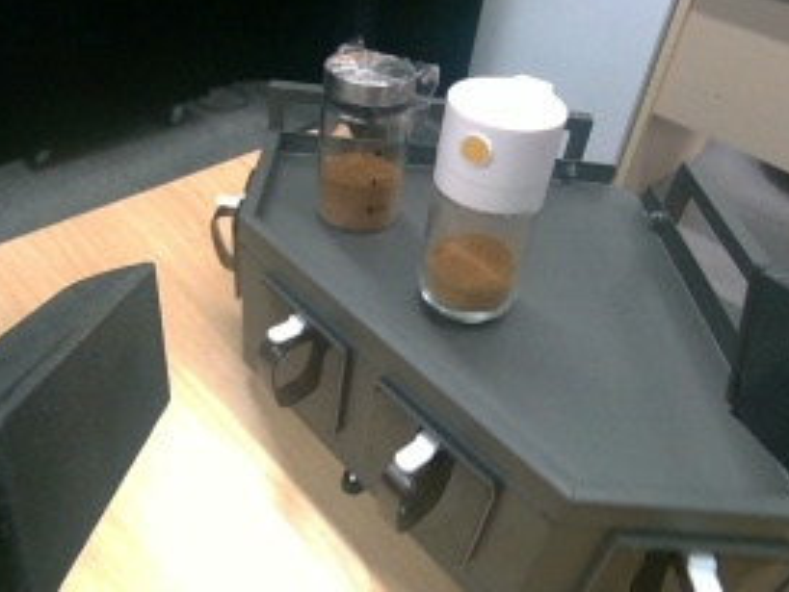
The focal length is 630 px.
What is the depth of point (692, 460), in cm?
32.5
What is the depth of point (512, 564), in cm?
29.9
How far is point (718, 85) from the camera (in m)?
1.50
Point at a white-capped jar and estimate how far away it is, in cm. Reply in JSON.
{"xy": [489, 194], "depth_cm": 33.4}
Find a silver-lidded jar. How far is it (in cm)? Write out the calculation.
Position in the image: (365, 140)
Edges: (334, 224), (385, 55)
Size in pixels = sqrt((385 - 334)**2 + (224 - 55)**2) = 177 px
True size ~ 12.1 cm
Distance from the camera = focal length * true size / size in pixels = 630 * 12.1 / 177 = 43.1 cm
